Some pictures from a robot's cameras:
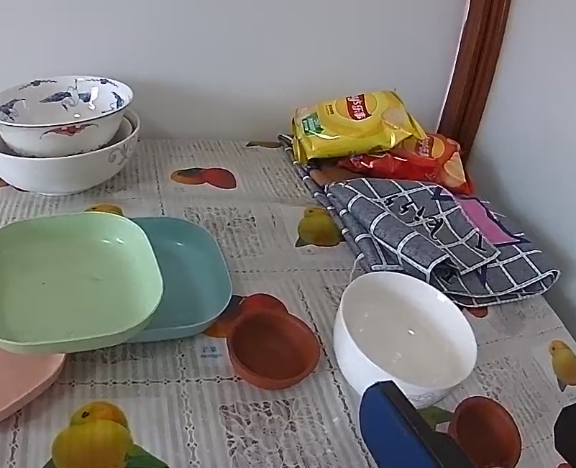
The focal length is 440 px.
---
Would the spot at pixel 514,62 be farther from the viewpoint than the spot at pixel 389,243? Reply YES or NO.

YES.

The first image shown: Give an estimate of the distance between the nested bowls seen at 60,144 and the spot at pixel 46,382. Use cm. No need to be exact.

Just about 27 cm.

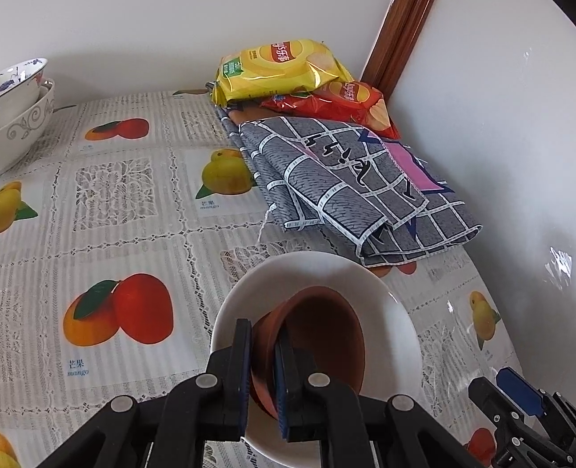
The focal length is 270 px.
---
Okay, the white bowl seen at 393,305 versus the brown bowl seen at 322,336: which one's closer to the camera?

The nearer one is the brown bowl.

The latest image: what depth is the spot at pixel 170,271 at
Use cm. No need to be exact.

The spot at pixel 170,271 sits about 19 cm away.

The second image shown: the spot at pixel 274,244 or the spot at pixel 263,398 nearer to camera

The spot at pixel 263,398 sits closer.

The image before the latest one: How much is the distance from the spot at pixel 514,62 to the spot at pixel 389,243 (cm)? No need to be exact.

I'd say 50 cm.

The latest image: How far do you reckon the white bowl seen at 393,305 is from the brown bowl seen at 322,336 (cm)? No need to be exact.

It comes to 6 cm.

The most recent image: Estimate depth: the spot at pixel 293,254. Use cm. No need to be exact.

The spot at pixel 293,254 sits about 16 cm away.

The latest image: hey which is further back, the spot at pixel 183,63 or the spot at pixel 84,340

It's the spot at pixel 183,63.

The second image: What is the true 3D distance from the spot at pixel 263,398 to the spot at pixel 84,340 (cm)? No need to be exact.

I'd say 13 cm.

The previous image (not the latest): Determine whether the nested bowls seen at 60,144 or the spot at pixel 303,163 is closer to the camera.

The nested bowls seen at 60,144.

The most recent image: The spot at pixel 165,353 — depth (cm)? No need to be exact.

Looks like 15 cm.

